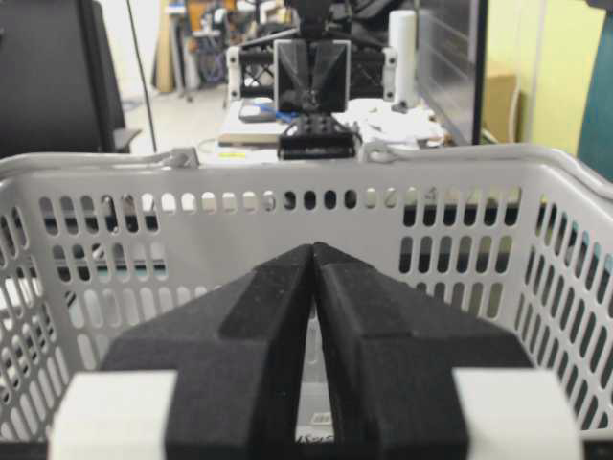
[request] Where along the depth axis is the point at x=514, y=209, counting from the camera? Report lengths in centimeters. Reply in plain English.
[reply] The range from the camera to the point at x=514, y=209 is 39.5 centimeters.
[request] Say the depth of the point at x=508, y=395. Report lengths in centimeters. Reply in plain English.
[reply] Looking through the camera, the point at x=508, y=395 is about 7.6 centimeters away.
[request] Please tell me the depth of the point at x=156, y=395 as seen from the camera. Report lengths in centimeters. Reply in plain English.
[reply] Along the camera's viewing axis, the point at x=156, y=395 is 7.7 centimeters out.
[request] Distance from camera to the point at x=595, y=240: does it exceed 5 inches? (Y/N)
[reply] Y
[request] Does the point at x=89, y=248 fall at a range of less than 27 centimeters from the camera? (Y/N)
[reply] N
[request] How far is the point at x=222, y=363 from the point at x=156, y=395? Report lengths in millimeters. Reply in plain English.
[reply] The point at x=222, y=363 and the point at x=156, y=395 are 9 millimeters apart.
